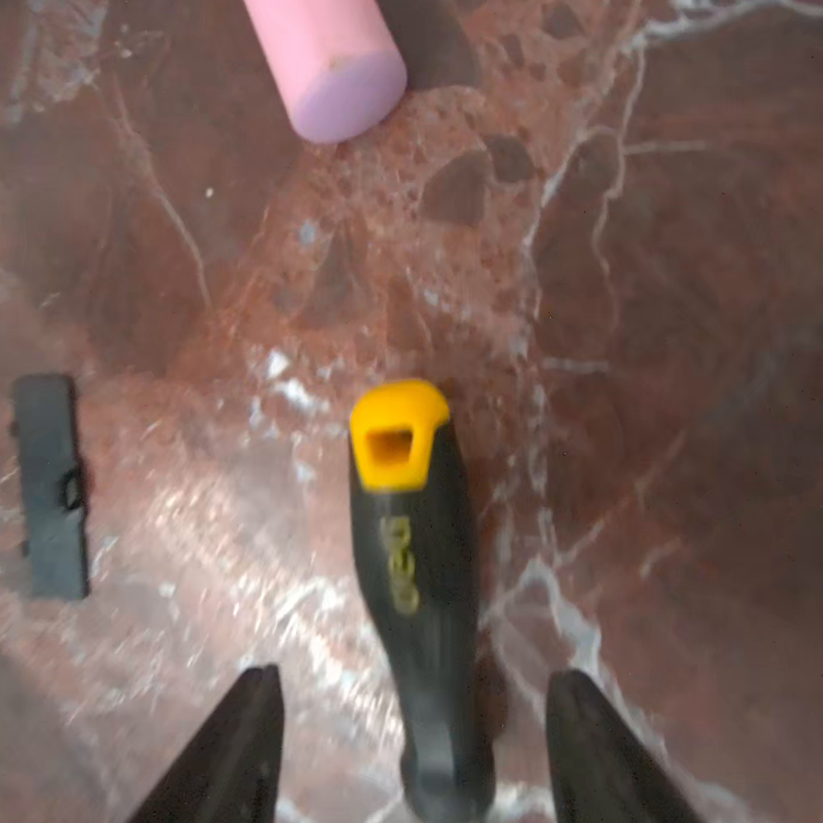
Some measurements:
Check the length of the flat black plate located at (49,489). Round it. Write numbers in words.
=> two inches
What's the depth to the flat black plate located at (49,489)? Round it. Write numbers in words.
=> six inches
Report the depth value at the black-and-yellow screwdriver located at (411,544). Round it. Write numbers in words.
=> four inches
